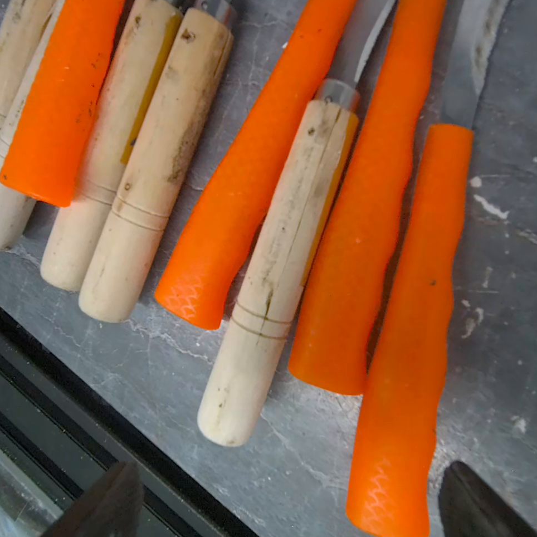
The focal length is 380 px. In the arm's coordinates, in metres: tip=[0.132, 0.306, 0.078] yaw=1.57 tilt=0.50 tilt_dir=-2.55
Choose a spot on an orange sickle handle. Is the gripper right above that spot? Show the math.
Orange sickle handle: at (345, 287)
Where the gripper would land: (334, 402)
Offset right in the image ≈ 0.003 m
Offset up in the image ≈ 0.042 m
Image right, in the arm's axes = (cos(yaw), sin(yaw)) = (cos(1.57), sin(1.57)) = (0.001, 1.000)
Image up, in the arm's axes = (-sin(yaw), cos(yaw)) = (-1.000, 0.001)
Move = offset right × image right + offset up × image up = 0.003 × (0.001, 1.000) + 0.042 × (-1.000, 0.001) = (-0.042, 0.003) m
Goal = tip + move = (0.132, 0.306) + (-0.042, 0.003) = (0.090, 0.309) m
Length of the move = √((-0.042)² + 0.003²) = 0.042 m
Lined up (within 0.02 m)? 0.042 ≥ 0.02, so no
